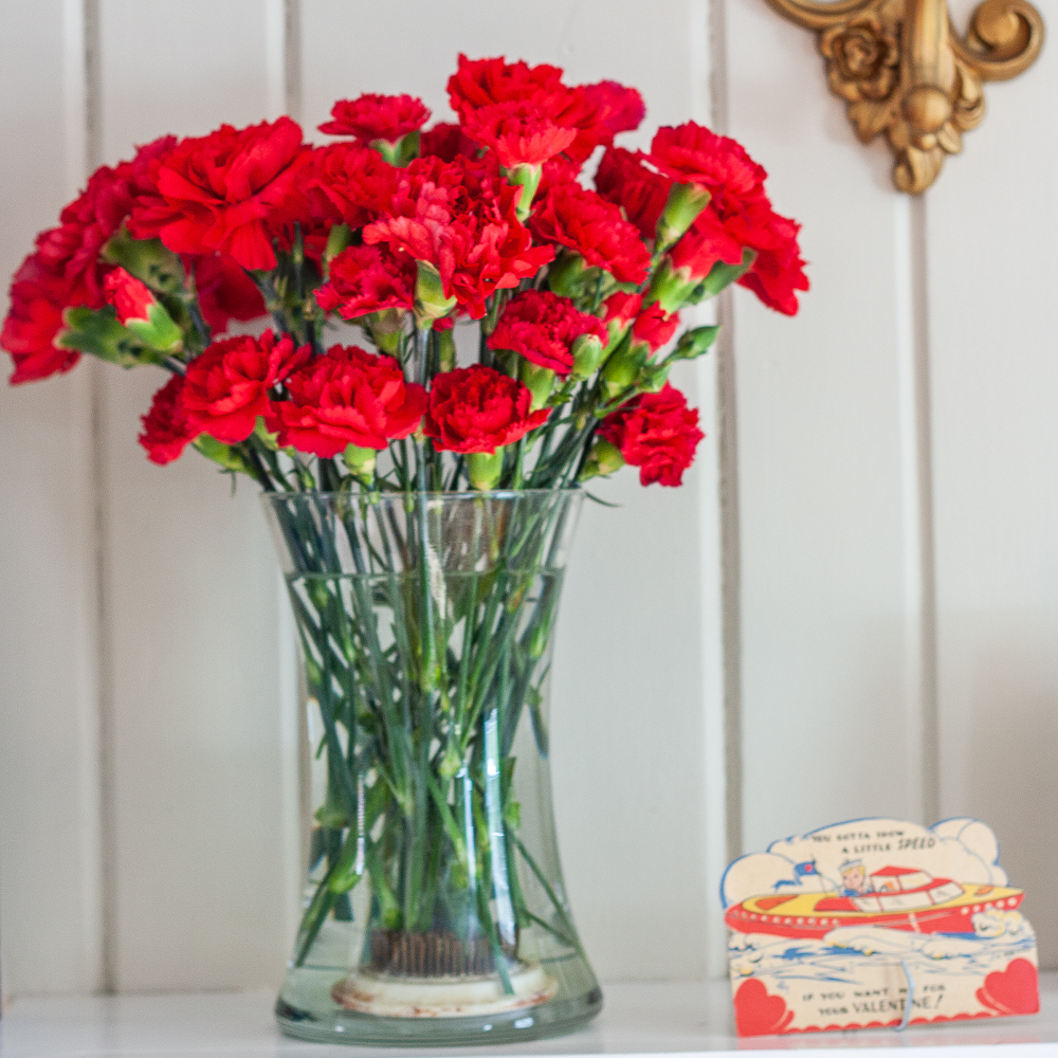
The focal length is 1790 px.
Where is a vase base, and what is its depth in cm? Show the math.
Location: (440, 1027)
Endpoints: (281, 1031), (599, 1008)
Size in pixels = √((599 − 281)² + (1031 − 1008)²) = 319 px
True size ≈ 13.1 cm
Distance = focal length × true size / size in pixels = 1790 × 13.1 / 319 = 73.5 cm
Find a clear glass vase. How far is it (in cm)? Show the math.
Location: (430, 769)
Endpoints: (421, 494), (438, 1040)
Size in pixels = √((438 − 421)² + (1040 − 494)²) = 546 px
True size ≈ 22.6 cm
Distance = focal length × true size / size in pixels = 1790 × 22.6 / 546 = 74.1 cm
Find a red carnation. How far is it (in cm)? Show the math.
Location: (461, 227)
Endpoints: (398, 179), (529, 276)
Size in pixels = √((529 − 398)² + (276 − 179)²) = 163 px
True size ≈ 6.0 cm
Distance = focal length × true size / size in pixels = 1790 × 6.0 / 163 = 65.9 cm
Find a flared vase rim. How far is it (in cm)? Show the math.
Location: (416, 495)
Endpoints: (260, 498), (581, 492)
Size in pixels = √((581 − 260)² + (498 − 492)²) = 321 px
True size ≈ 13.0 cm
Distance = focal length × true size / size in pixels = 1790 × 13.0 / 321 = 72.5 cm
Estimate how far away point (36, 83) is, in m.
0.868
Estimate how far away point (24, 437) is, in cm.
86.4
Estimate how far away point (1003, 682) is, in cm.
87.1
